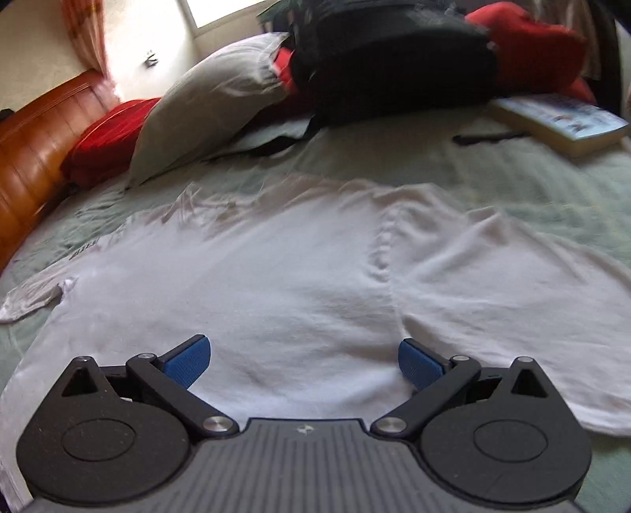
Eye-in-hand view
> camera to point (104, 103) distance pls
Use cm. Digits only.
113.0
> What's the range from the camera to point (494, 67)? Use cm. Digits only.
29.7
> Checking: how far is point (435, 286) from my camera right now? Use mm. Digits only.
172
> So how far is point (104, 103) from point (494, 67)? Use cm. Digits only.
174.0
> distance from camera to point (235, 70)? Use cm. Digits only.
51.5
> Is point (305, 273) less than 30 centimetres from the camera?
yes
